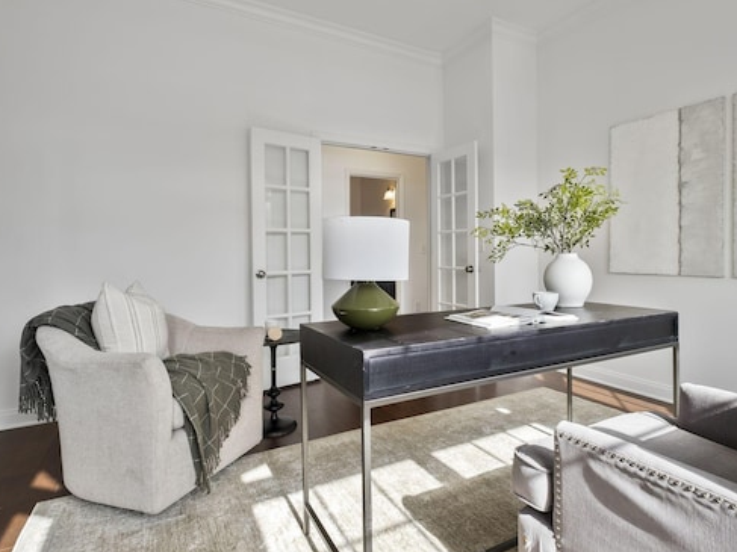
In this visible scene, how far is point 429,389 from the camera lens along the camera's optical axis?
133 cm

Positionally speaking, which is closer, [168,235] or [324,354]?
[324,354]

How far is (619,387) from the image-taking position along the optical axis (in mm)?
3402

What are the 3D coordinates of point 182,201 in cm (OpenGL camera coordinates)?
(-136, 55, -330)

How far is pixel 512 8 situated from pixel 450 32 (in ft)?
1.92

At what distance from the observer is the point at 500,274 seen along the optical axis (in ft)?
12.6

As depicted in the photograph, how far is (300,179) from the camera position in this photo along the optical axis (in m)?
3.73

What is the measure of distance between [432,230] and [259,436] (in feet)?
9.00

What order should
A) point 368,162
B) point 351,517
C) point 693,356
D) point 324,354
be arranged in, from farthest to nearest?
point 368,162 > point 693,356 > point 351,517 > point 324,354

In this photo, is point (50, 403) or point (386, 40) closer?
point (50, 403)

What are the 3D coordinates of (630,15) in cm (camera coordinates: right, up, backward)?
(197, 196, -318)

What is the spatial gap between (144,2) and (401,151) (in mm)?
2334

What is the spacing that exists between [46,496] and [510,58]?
172 inches

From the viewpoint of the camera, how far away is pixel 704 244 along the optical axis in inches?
109

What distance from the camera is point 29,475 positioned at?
2.26 metres

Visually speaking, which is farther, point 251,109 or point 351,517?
point 251,109

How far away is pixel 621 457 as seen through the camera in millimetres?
1037

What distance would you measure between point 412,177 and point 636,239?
10.8ft

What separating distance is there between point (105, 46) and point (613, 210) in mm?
3346

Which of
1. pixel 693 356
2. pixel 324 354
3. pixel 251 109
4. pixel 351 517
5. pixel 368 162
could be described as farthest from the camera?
pixel 368 162

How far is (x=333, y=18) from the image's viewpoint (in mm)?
3690

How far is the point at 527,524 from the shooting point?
123 cm

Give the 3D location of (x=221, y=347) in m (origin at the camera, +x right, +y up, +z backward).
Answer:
(-0.80, -0.38, -2.49)
